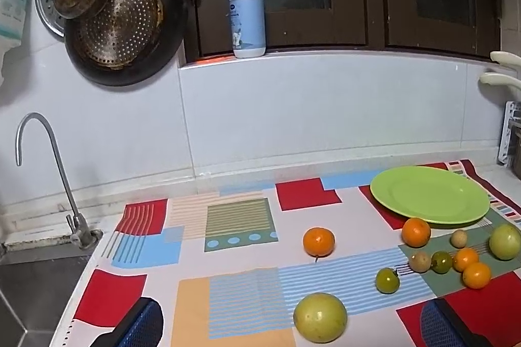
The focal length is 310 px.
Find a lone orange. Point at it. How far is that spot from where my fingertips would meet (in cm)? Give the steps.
Where the fingertips would meet: pixel (291, 292), depth: about 13.1 cm
Lone orange: pixel (318, 242), depth: about 39.0 cm
Forward = object depth - fingertip depth = 39.0 - 13.1 = 25.9 cm
Right of the fingertips: about 3.4 cm
Down from the fingertips: about 0.4 cm
Total distance = sqrt(forward^2 + right^2 + down^2) = sqrt(25.9^2 + 3.4^2 + 0.4^2) = 26.1 cm
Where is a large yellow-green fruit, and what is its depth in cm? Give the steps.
Position in the image: (319, 318)
Edge pixels: (299, 332), (342, 302)
Apparent span = sqrt((342 - 299)^2 + (332 - 302)^2) = 52 px
Physical span: about 4.8 cm
Distance = focal length * physical span / apparent span = 310 * 4.8 / 52 = 28.6 cm
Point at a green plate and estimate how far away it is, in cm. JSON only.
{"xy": [430, 196], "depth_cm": 52.6}
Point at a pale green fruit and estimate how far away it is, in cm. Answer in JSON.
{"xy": [504, 241], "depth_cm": 34.6}
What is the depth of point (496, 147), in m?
0.655
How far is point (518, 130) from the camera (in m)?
0.565
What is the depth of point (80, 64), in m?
0.397
